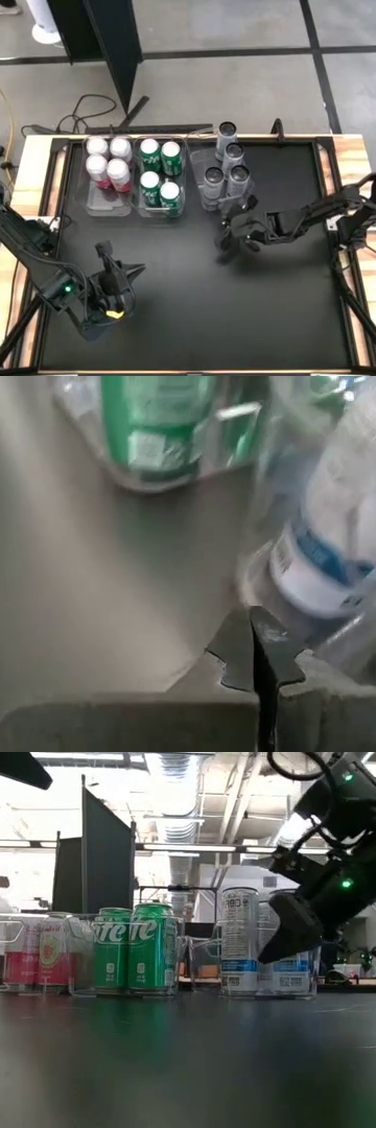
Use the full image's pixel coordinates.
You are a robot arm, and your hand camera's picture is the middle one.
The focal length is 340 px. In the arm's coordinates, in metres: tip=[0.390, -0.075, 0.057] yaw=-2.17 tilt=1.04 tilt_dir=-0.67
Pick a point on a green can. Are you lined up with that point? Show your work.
Green can: pixel (151, 418)
Spot straight below the gripper: (213, 684)
Error right in the picture: about -0.040 m
Error up in the picture: about 0.115 m
Picture right, in the arm's axes = (cos(yaw), sin(yaw)) = (cos(-2.17), sin(-2.17)) = (-0.564, -0.826)
Picture up, in the arm's axes = (-sin(yaw), cos(yaw)) = (0.826, -0.564)
Move = error right * picture right + error up * picture up = -0.040 * (-0.564, -0.826) + 0.115 * (0.826, -0.564) = (0.118, -0.032) m
Target = tip + move = (0.390, -0.075) + (0.118, -0.032) = (0.508, -0.107) m
Length of the move = sqrt(0.118^2 + (-0.032)^2) = 0.122 m
Lined up (within 0.02 m)? 0.122 >= 0.02, so no
